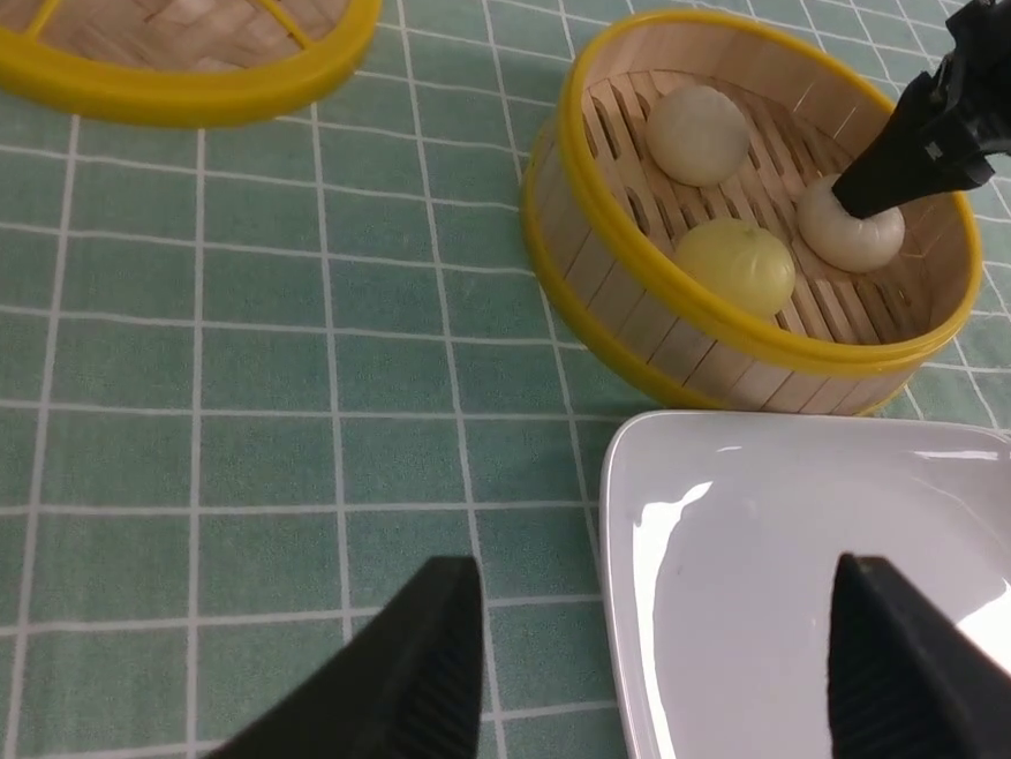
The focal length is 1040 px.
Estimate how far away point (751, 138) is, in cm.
56.7
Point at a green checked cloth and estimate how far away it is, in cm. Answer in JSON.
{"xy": [241, 391], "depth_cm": 39.2}
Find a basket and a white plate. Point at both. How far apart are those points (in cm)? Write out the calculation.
Basket: pixel (825, 359), depth ~ 43.6 cm
White plate: pixel (748, 495), depth ~ 44.9 cm
Offset in the image plane ~ 6.6 cm
Depth offset = 44.9 - 43.6 = 1.3 cm
Straight-line distance = sqrt(offset in the image plane**2 + depth offset**2) = sqrt(6.6**2 + 1.3**2) = 6.7 cm
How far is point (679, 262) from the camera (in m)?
0.460
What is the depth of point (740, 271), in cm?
44.8
